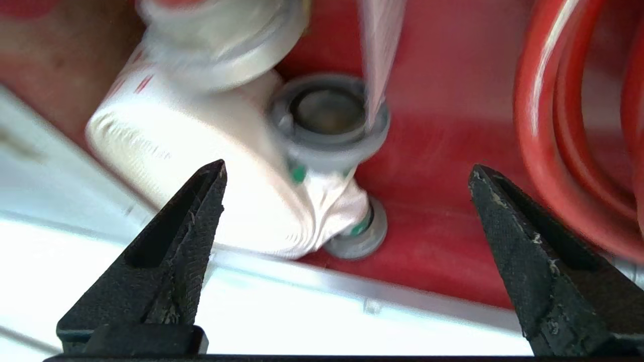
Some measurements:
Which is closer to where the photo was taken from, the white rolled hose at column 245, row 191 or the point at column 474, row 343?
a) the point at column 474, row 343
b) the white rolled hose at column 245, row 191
b
